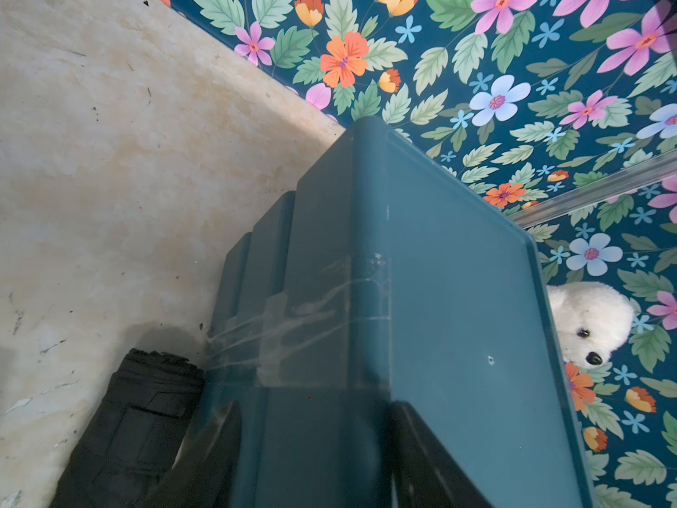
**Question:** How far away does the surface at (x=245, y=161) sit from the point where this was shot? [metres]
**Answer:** It's about 0.361 m away.

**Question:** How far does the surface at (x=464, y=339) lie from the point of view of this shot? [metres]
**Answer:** It's roughly 0.141 m from the lens.

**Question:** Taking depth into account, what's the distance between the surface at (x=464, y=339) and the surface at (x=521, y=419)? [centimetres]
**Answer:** My estimate is 5.2 cm.

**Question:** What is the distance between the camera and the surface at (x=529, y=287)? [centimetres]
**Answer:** Estimated at 20.8 cm.

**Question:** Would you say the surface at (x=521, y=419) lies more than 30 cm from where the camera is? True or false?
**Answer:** false

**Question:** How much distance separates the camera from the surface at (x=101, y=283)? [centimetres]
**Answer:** Close to 23.0 cm.

